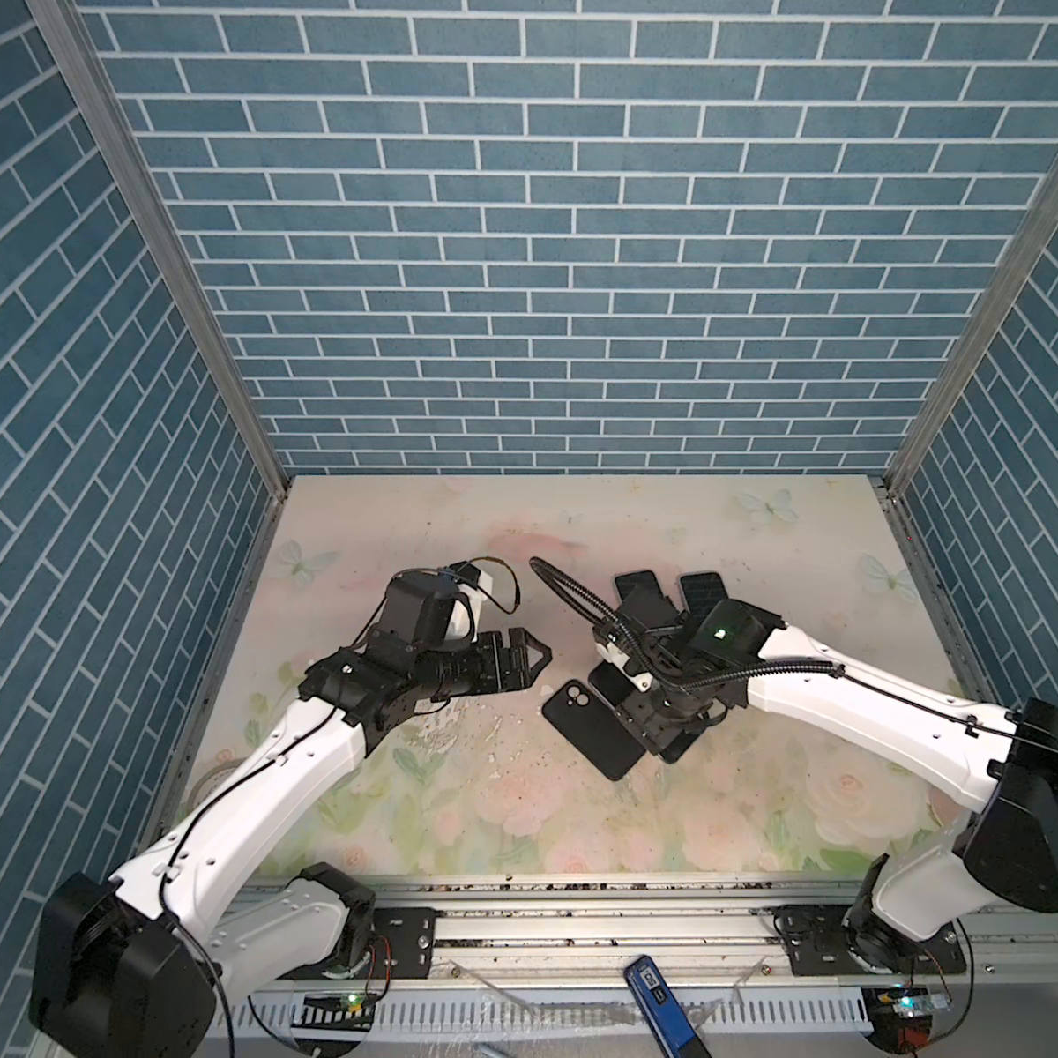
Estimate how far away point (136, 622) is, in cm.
85.6
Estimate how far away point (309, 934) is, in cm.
59.3
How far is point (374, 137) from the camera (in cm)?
81.8
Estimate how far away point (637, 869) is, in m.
0.810
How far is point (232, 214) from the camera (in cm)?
89.3
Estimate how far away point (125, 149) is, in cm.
80.4
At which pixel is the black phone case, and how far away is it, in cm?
(594, 729), 92.6 cm
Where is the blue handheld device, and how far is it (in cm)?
(668, 1023), 69.2 cm
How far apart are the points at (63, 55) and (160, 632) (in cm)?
69.7
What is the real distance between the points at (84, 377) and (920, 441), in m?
1.289
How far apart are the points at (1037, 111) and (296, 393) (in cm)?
112.7
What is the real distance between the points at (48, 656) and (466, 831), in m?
0.520
